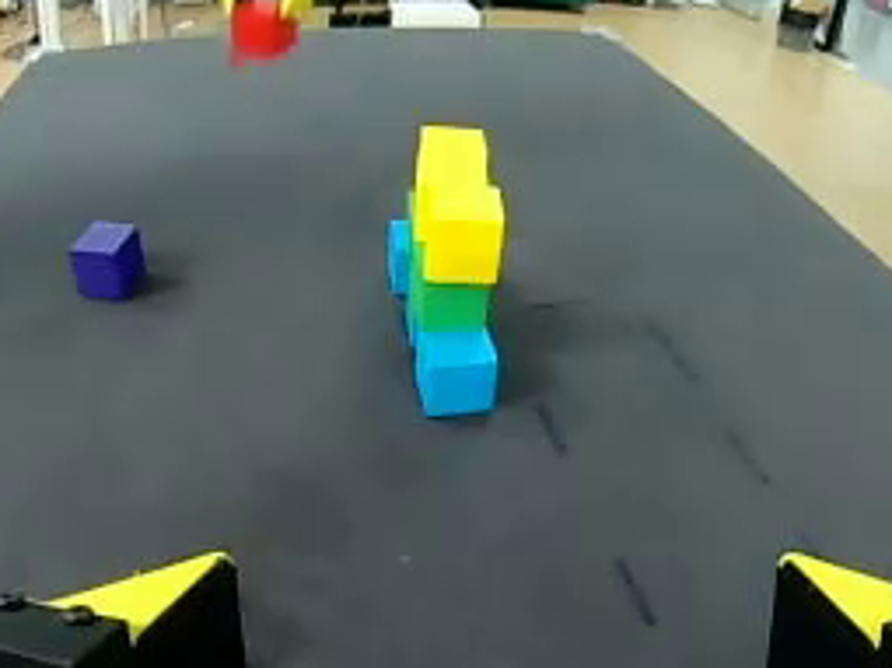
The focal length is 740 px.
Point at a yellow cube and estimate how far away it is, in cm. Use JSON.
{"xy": [459, 218], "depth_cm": 28.9}
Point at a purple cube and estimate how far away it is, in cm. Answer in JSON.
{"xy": [110, 253], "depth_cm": 33.7}
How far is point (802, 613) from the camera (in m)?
0.091
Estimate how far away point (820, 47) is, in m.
4.130
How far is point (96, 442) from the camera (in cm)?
27.7
